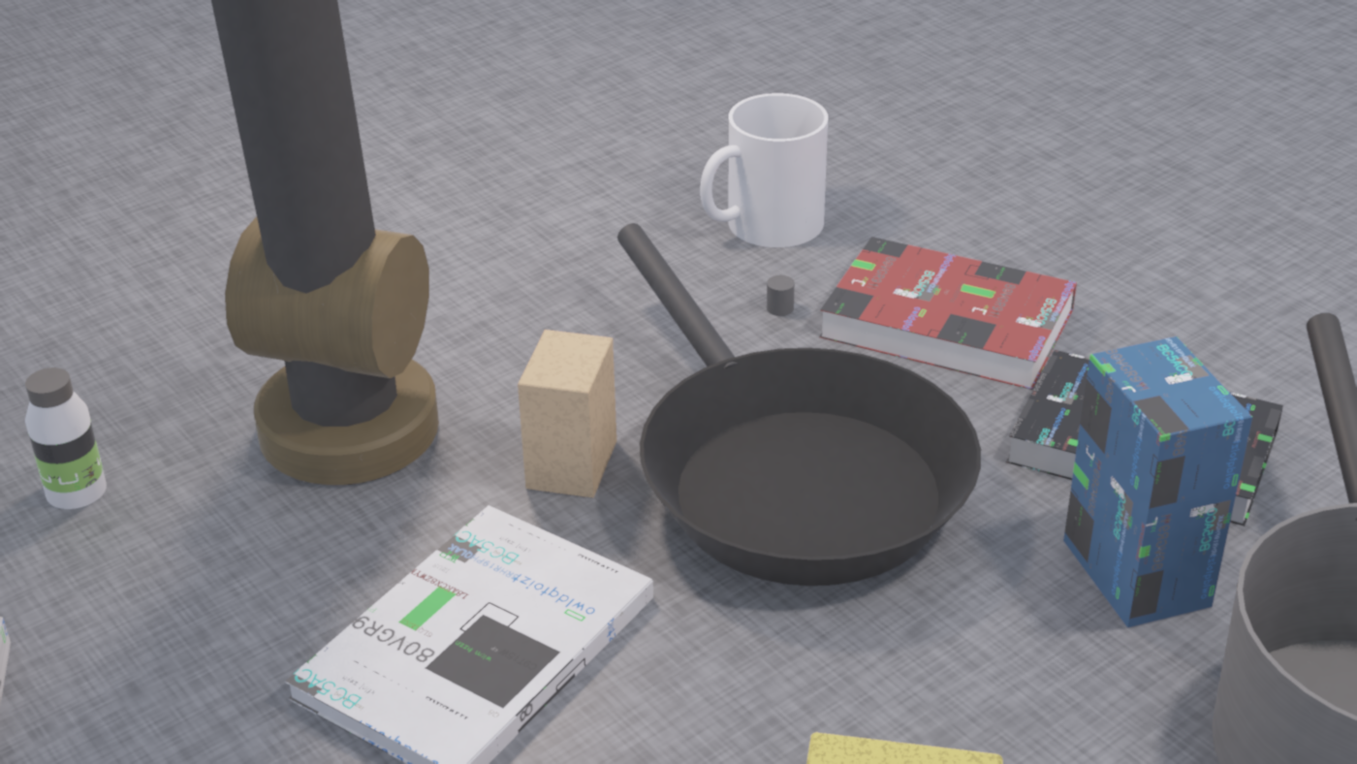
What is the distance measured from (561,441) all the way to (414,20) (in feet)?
2.66

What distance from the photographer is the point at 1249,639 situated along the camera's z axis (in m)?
1.07

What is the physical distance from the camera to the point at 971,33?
1.95m

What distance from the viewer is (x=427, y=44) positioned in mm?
1942

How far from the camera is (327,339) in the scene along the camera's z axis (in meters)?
1.30

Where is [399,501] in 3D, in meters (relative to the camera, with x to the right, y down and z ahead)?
(-0.200, 0.086, 1.349)

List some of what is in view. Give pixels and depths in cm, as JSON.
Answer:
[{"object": "pan", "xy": [800, 451], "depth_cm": 138.3}, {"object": "bottle", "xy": [63, 440], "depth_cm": 131.2}]

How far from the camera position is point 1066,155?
173.9 centimetres

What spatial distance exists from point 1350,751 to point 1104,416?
0.893ft

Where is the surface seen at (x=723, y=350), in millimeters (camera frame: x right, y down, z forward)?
(34, -24, 1415)

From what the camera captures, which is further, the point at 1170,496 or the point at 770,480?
the point at 770,480

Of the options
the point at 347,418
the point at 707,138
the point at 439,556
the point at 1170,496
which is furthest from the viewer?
the point at 707,138

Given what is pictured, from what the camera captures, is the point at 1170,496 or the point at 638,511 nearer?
the point at 1170,496

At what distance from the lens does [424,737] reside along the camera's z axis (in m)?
1.14

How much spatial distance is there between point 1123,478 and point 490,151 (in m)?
0.78

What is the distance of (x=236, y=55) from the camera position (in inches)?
46.46

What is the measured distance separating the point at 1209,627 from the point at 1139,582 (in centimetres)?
6.5

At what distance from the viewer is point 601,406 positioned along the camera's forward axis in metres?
1.34
